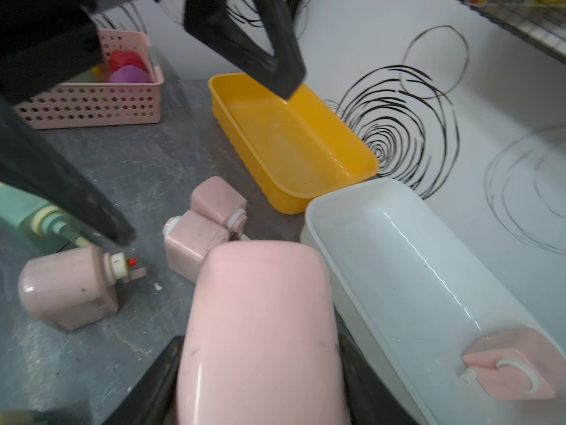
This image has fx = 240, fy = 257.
**Ranking the pink pencil sharpener near (260, 323) and the point at (193, 13) by distance from the camera, which comes out farther? Reply in plain English.**
The point at (193, 13) is the farther one.

**Is the point at (189, 369) more in the foreground than the point at (291, 149)? True or false?**
true

**Depth of the point at (426, 289) from the viewer? Reply in plain English.**
Around 43 cm.

